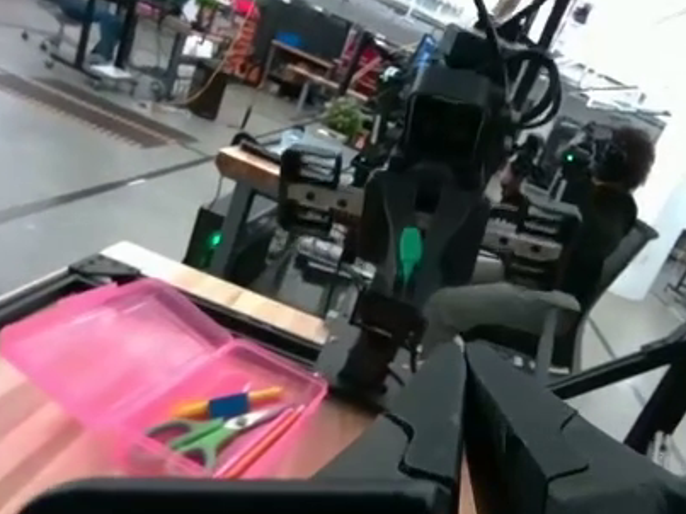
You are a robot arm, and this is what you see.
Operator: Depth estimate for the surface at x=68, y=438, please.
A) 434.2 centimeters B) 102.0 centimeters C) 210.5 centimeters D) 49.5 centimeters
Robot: D) 49.5 centimeters
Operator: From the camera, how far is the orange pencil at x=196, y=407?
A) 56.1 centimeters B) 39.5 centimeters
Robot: A) 56.1 centimeters
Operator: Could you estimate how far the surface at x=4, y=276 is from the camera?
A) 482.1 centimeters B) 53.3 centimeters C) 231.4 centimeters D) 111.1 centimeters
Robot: C) 231.4 centimeters
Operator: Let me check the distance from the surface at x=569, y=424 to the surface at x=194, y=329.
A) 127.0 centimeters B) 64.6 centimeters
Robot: B) 64.6 centimeters
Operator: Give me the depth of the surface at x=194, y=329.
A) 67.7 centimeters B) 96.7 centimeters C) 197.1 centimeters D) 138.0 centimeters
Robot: A) 67.7 centimeters
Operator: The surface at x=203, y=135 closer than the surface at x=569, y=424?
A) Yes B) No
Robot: B) No
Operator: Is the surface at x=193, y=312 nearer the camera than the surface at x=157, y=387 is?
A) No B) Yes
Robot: A) No
